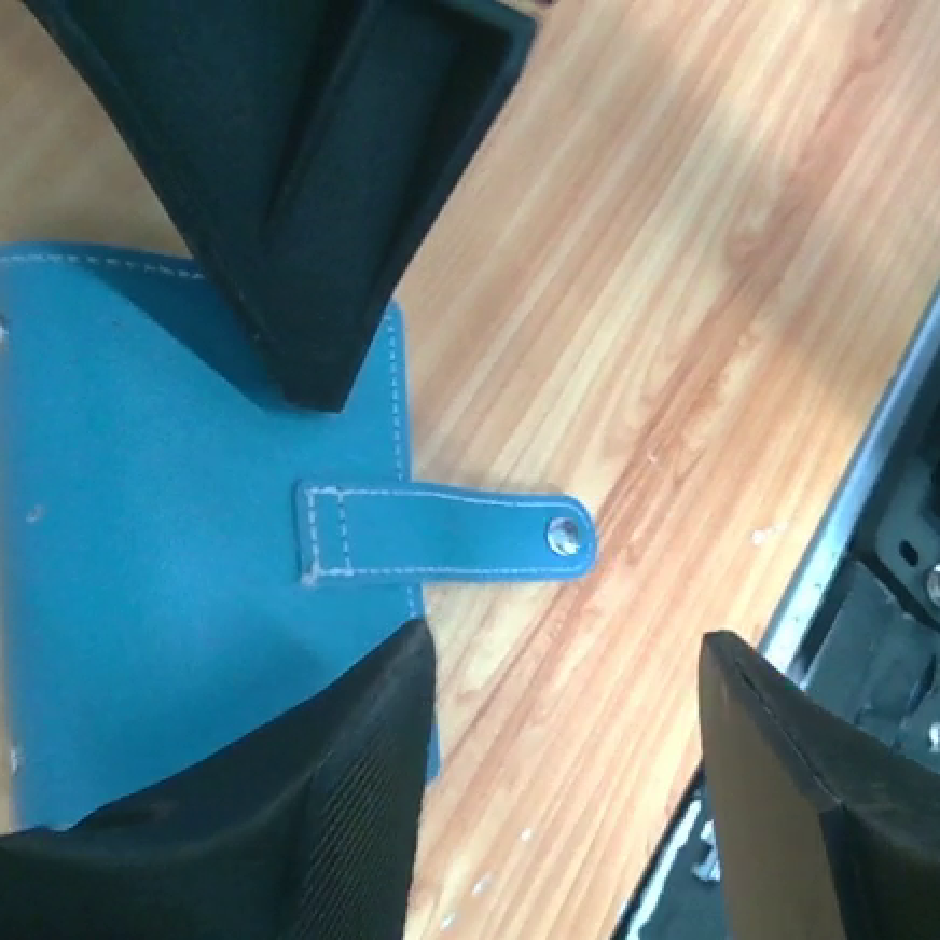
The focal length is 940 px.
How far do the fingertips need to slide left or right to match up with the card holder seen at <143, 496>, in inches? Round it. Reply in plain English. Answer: The lateral move that lines the hand up with the card holder seen at <143, 496> is 3 in left.
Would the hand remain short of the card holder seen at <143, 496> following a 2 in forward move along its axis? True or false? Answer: False.
